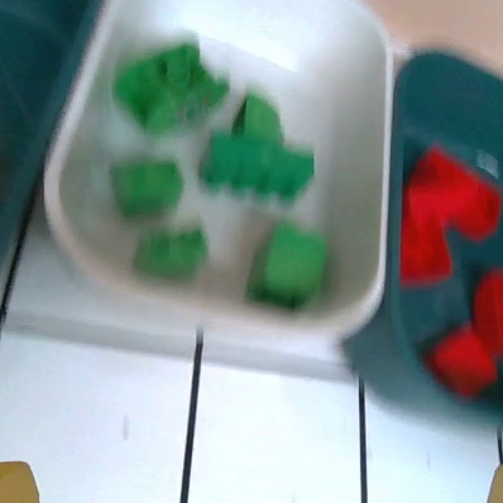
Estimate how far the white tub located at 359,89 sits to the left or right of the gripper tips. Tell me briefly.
Roughly 7 cm right.
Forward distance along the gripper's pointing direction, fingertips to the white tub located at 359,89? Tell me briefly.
29 cm along the approach axis.
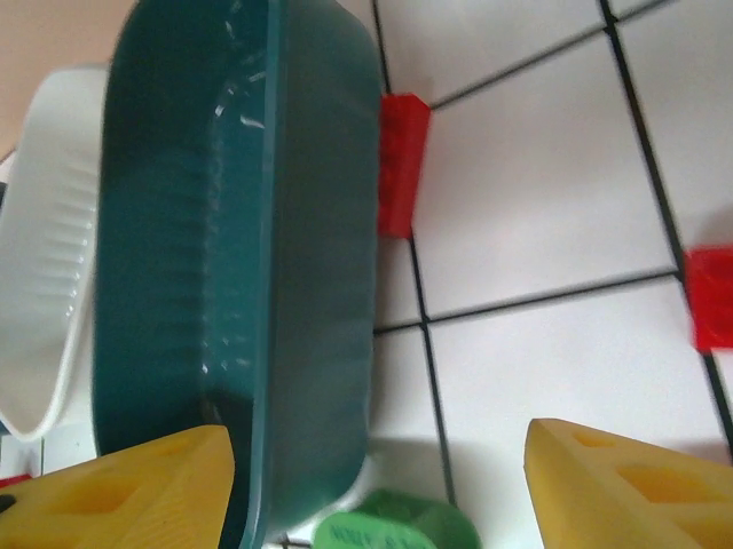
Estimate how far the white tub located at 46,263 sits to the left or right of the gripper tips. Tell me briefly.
Roughly 30 cm left.
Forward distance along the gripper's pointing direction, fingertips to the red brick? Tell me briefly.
14 cm along the approach axis.
